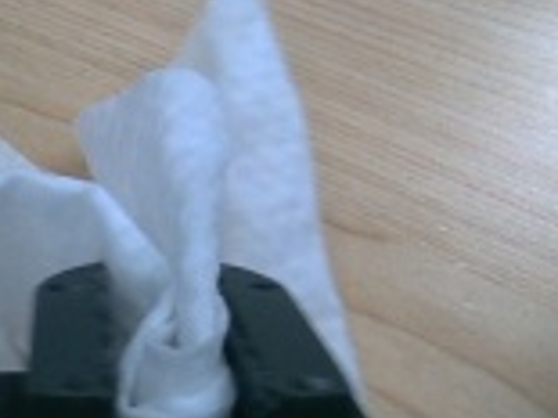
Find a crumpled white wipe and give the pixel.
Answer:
(52,264)

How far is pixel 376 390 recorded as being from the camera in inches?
4.85

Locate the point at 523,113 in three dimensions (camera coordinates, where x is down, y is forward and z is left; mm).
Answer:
(-18, 170, -46)

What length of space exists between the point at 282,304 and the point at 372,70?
0.09 metres

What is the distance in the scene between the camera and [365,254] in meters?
0.14

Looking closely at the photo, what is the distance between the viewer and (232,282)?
96mm

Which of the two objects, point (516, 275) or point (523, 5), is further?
point (523, 5)

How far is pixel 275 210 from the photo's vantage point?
11.8 centimetres

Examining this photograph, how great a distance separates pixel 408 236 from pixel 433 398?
0.101ft

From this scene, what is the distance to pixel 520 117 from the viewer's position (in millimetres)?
169

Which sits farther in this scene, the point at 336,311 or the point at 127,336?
the point at 336,311

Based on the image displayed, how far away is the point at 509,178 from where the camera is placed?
158 millimetres

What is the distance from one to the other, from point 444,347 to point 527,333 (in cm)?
1.4

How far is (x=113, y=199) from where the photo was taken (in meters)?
0.11

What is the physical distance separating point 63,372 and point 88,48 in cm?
10.2

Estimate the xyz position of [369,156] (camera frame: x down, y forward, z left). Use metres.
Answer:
(-0.009, 0.155, -0.015)

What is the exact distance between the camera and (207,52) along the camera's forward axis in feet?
0.50

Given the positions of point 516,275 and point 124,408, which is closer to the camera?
point 124,408
